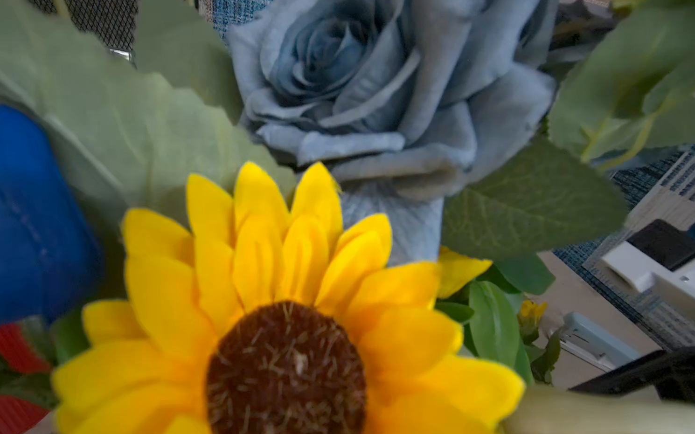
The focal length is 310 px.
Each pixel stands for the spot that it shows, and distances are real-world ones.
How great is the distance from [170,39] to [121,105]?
0.125 feet

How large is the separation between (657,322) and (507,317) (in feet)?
2.384

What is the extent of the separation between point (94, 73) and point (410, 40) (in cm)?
7.1

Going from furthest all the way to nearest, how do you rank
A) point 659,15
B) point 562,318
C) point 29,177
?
point 562,318
point 659,15
point 29,177

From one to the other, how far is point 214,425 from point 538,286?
18.3 cm

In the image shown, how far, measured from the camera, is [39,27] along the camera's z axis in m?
0.055

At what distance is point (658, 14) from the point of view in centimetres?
10.0

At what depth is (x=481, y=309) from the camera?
15.6cm

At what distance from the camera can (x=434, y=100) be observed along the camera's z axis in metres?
0.076

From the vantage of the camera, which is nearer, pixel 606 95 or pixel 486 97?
pixel 486 97

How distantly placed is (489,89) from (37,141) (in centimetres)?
9.7

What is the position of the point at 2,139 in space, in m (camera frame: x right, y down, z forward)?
(-0.067, -0.014, 0.051)

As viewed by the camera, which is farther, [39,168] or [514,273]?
[514,273]

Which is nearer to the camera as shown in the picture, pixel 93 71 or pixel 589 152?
pixel 93 71

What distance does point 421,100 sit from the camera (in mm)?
77

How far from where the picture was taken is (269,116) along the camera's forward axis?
86mm

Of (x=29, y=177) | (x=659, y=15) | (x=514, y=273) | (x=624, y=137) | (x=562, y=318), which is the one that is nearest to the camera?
(x=29, y=177)

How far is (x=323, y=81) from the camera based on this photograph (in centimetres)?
8.7

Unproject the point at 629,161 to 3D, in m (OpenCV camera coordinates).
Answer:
(0.103, -0.019, 0.136)

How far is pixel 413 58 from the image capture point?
0.078 metres

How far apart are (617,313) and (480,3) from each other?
0.743 metres

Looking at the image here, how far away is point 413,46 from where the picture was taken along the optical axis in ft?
0.260

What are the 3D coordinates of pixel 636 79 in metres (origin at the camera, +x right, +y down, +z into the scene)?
(0.082, -0.037, 0.109)
